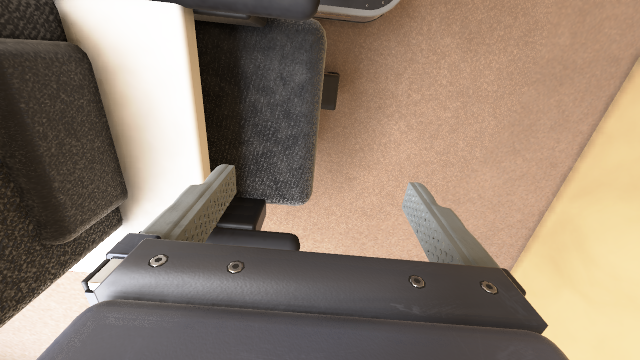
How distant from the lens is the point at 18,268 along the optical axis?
380 millimetres

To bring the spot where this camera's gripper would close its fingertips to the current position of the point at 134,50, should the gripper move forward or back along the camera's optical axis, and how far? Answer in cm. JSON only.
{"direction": "forward", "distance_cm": 26.4}

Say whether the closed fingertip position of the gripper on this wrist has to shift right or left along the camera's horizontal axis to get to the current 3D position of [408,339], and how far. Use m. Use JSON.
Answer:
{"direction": "right", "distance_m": 0.018}

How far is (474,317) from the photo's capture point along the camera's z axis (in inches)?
2.42

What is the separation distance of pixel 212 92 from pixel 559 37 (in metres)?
1.40

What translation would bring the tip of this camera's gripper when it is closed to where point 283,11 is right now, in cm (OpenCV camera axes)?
(-5.8, -27.1, 23.0)

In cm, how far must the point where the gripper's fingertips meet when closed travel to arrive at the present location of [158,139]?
47.3

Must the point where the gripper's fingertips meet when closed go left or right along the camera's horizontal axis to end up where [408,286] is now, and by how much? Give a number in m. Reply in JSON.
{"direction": "right", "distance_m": 0.023}

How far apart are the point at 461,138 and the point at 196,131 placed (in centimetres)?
122.3

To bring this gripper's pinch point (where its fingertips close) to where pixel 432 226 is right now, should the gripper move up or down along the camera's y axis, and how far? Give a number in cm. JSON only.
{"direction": "down", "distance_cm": 1.8}

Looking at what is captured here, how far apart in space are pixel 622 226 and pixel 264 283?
168.8cm

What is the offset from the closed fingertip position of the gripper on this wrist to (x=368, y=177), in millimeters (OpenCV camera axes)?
(262, -18, 1188)

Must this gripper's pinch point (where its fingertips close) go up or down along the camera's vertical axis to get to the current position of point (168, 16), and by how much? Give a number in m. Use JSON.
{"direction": "up", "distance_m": 0.270}

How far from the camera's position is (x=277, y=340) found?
0.05 metres

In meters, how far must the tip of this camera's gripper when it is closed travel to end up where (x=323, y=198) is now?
1.25

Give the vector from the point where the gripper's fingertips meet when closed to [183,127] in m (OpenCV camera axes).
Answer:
(-0.267, -0.107, 0.323)

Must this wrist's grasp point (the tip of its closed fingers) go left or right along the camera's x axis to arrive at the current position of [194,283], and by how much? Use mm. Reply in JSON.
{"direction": "left", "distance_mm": 32}

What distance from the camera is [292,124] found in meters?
0.65

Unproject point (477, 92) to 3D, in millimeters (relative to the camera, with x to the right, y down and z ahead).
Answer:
(728, -405, 1153)

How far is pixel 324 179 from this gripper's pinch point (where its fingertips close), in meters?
1.20
